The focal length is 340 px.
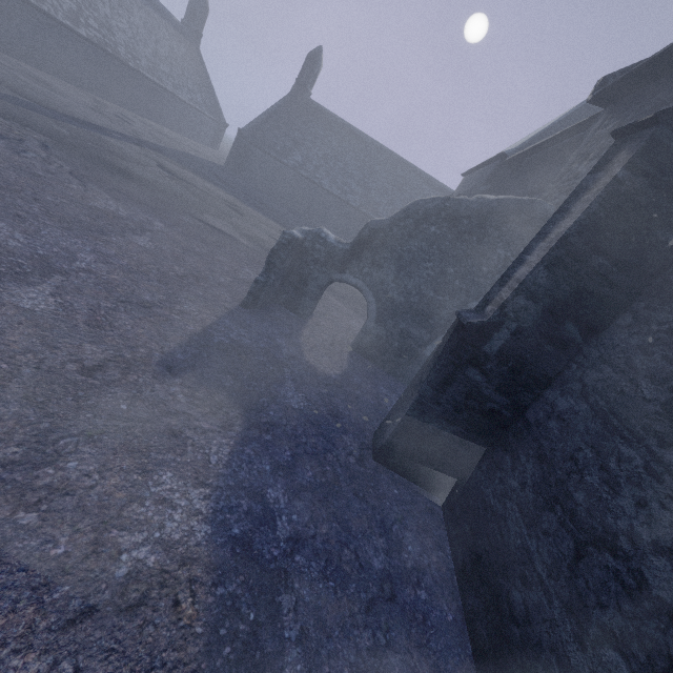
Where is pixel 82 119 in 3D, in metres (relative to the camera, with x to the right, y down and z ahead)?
(-10.64, -9.10, 14.10)

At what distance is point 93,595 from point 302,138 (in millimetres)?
34302

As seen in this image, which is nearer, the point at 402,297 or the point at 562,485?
the point at 562,485

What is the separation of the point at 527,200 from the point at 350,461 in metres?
5.94

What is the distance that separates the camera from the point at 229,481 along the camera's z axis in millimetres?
3217

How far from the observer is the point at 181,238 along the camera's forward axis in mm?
8211

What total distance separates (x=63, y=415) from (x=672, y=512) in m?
4.69

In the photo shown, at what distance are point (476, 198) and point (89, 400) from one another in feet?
23.7

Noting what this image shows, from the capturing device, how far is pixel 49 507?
7.56 ft

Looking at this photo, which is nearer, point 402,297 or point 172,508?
point 172,508

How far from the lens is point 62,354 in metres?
3.43

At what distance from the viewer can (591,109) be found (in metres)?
15.6

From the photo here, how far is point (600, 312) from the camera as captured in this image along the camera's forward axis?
371 centimetres

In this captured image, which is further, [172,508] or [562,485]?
[562,485]

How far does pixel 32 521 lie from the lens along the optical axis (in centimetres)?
219

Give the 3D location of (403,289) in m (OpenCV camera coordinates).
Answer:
(1.45, -1.02, 7.30)

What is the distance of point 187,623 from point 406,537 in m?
2.42

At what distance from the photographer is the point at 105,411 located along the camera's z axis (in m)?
3.14

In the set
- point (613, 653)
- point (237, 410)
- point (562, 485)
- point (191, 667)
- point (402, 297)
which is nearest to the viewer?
point (191, 667)

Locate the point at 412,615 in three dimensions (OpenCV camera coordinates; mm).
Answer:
(689, 2521, 3039)

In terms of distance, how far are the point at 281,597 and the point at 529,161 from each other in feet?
47.1

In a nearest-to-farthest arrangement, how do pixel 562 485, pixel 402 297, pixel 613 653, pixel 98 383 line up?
pixel 613 653 < pixel 562 485 < pixel 98 383 < pixel 402 297

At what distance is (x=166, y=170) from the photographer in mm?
14266
